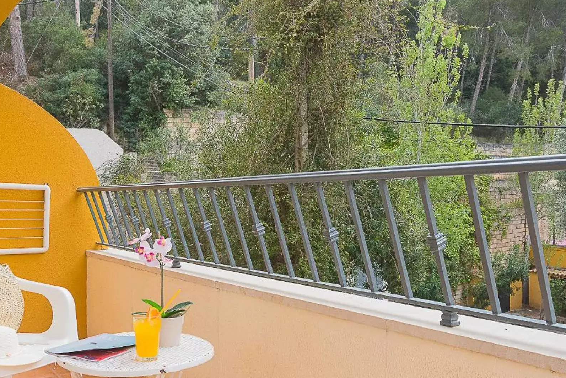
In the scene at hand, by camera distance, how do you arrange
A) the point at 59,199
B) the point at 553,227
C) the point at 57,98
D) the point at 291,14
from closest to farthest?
the point at 59,199, the point at 291,14, the point at 553,227, the point at 57,98

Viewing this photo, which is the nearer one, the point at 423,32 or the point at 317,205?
the point at 317,205

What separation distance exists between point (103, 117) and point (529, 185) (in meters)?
19.2

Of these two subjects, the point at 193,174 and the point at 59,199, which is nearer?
the point at 59,199

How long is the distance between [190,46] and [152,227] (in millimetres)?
15743

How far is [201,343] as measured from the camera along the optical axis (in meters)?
2.16

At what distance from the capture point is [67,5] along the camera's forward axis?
71.9ft

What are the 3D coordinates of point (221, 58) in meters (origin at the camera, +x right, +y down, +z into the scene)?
(-1.98, -4.12, 19.60)

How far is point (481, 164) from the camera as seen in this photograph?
4.82ft

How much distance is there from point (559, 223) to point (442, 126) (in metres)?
3.78

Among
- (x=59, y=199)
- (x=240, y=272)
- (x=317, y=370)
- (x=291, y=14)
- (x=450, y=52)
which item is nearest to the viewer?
(x=317, y=370)

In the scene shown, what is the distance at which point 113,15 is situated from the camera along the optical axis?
21.2m

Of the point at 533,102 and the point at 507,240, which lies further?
the point at 533,102

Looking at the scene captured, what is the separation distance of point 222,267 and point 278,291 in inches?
23.8

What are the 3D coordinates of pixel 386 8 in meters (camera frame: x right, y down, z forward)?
(1.33, -2.33, 8.18)

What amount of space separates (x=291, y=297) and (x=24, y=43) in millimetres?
20505

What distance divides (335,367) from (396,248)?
0.44 m

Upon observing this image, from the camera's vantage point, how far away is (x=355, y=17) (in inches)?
318

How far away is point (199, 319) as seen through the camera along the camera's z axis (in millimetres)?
2701

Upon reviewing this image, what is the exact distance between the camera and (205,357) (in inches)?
78.3

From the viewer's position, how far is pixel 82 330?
4.08 metres

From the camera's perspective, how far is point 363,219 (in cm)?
932

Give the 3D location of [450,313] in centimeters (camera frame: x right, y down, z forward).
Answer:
(44, 33, 164)
